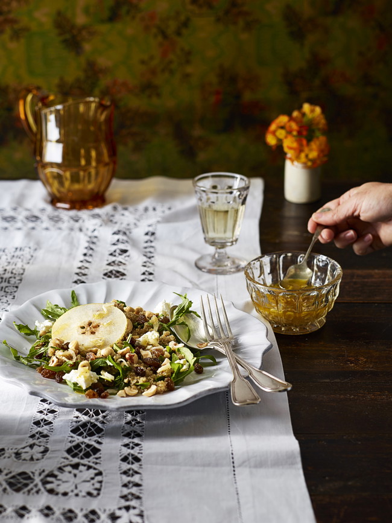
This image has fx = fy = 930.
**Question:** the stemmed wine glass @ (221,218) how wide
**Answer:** Approx. 5.6 cm.

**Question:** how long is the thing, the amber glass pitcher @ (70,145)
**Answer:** Approx. 18.3 cm.

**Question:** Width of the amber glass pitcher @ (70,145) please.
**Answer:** Approx. 12.4 cm.

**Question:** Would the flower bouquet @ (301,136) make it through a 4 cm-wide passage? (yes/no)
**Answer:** No.

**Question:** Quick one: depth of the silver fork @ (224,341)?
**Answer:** Approx. 95.7 cm.

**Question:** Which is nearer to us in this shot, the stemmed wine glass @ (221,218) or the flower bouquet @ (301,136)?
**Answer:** The stemmed wine glass.

